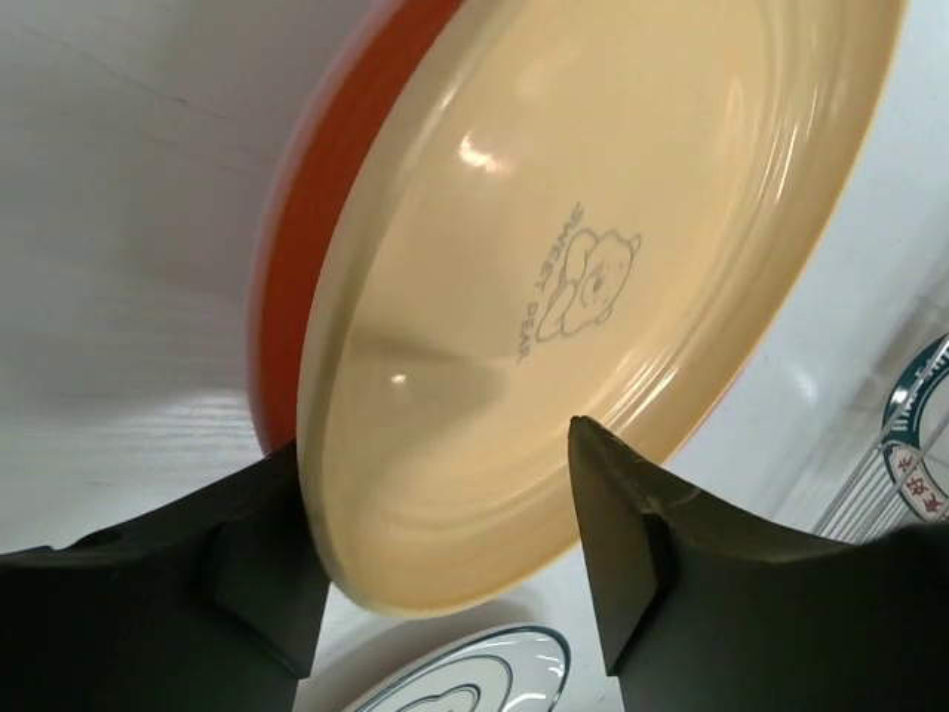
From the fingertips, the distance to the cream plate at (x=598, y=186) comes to 0.074 meters.
